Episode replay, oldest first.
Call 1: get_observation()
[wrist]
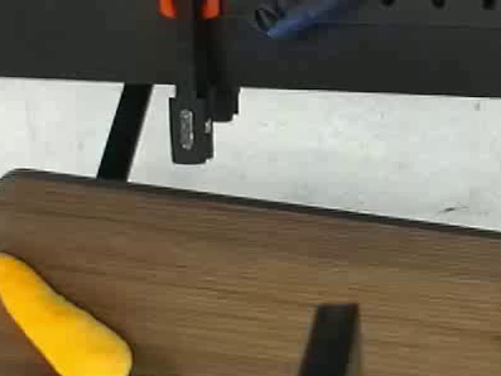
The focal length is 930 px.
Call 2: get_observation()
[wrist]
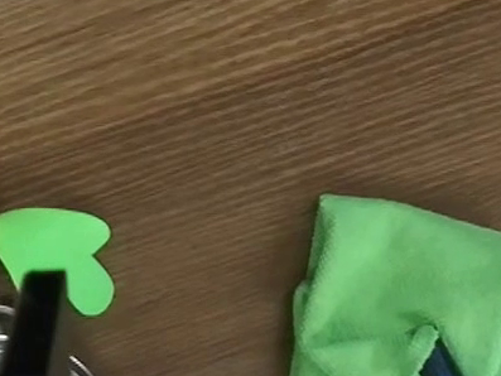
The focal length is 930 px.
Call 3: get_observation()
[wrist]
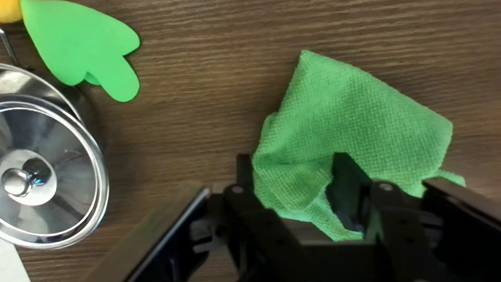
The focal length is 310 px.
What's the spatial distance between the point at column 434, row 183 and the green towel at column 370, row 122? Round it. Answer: About 6 centimetres
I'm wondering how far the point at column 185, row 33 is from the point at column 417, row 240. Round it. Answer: About 16 centimetres
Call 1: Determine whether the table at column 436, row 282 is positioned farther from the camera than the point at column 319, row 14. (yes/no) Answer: Yes
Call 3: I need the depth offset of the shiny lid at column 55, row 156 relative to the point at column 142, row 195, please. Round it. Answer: About -4 centimetres
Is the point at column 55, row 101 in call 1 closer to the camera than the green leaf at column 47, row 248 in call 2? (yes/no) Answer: No
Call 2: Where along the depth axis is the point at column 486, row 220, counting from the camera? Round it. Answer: About 45 centimetres
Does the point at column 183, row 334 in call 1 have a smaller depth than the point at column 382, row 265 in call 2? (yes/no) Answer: No
